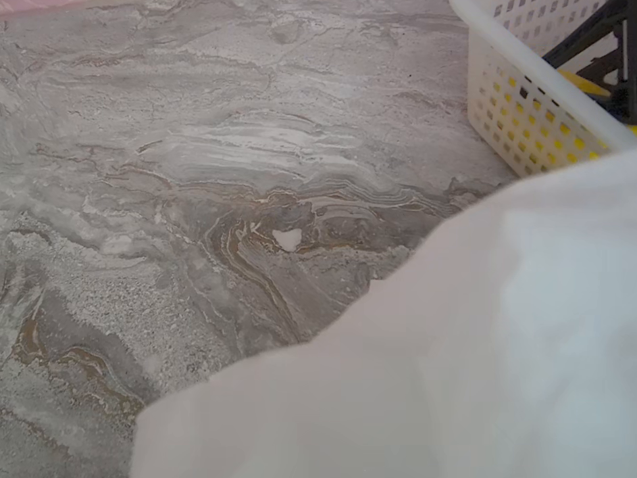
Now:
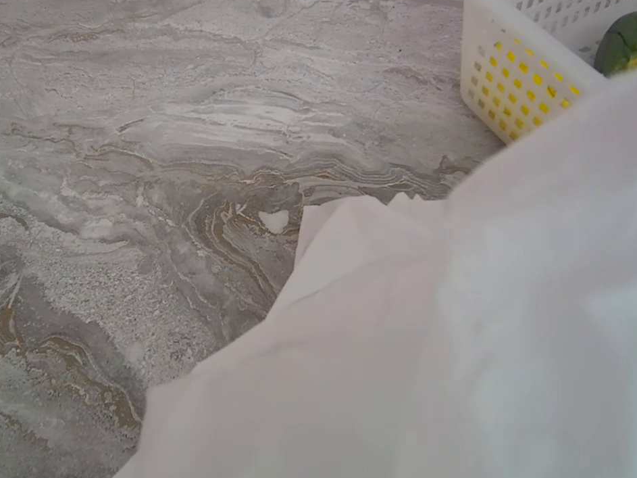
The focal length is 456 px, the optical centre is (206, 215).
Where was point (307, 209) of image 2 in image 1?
[319, 228]
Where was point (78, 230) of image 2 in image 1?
[99, 245]
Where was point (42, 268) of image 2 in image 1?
[65, 281]
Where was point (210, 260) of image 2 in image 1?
[225, 276]
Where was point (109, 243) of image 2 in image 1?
[128, 258]
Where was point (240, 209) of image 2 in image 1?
[255, 228]
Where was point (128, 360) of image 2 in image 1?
[145, 371]
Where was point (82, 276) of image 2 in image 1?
[102, 290]
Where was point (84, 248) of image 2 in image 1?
[105, 263]
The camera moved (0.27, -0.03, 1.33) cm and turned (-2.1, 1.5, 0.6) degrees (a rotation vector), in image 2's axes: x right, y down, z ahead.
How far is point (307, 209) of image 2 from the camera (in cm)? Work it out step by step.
Match in image 1: (319, 228)
Lens distortion: small
Without the rotation = (319, 228) rotated by (2.1, -1.5, -0.6) degrees = (306, 210)
Parallax in x = 306 - 307 = -1 px, too small to triangulate
Estimated depth: about 30.8 cm
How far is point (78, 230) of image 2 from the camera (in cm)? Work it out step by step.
Match in image 1: (99, 245)
Lens distortion: small
Without the rotation = (99, 245) rotated by (2.1, -1.5, -0.6) degrees = (87, 230)
Parallax in x = 87 - 78 = 9 px, too small to triangulate
Estimated depth: about 33.8 cm
